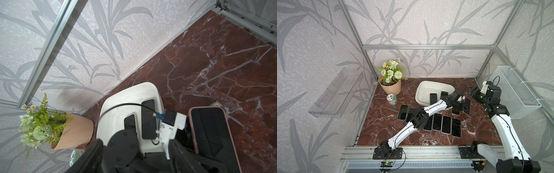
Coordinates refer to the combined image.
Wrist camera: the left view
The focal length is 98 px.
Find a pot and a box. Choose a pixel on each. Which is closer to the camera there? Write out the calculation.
Pot: at (76, 130), depth: about 57.3 cm
Box: at (129, 92), depth: about 46.2 cm
Compare the depths: 46.2 < 57.3
Closer to the camera: box
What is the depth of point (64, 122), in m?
0.544
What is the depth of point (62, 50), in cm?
47.3
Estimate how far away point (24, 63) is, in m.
0.480
